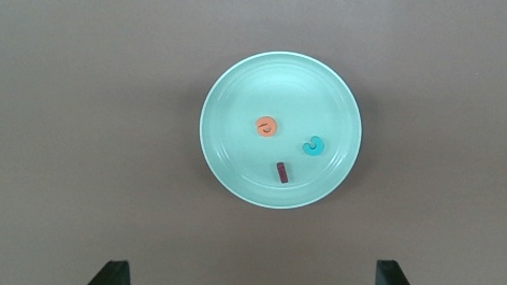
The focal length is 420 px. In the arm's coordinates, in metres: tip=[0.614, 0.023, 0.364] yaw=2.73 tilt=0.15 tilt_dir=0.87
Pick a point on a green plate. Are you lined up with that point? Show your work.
Green plate: at (285, 86)
Spot straight below the gripper: (284, 95)
Error right in the picture: about 0.001 m
Error up in the picture: about 0.011 m
Picture right, in the arm's axes = (cos(yaw), sin(yaw)) = (cos(2.73), sin(2.73)) = (-0.916, 0.400)
Picture up, in the arm's axes = (-sin(yaw), cos(yaw)) = (-0.400, -0.916)
Move = error right * picture right + error up * picture up = 0.001 * (-0.916, 0.400) + 0.011 * (-0.400, -0.916) = (-0.005, -0.010) m
Goal = tip + move = (0.614, 0.023) + (-0.005, -0.010) = (0.609, 0.013) m
Distance to move = sqrt((-0.005)^2 + (-0.010)^2) = 0.011 m
Lined up (within 0.02 m)? 0.011 < 0.02, so yes
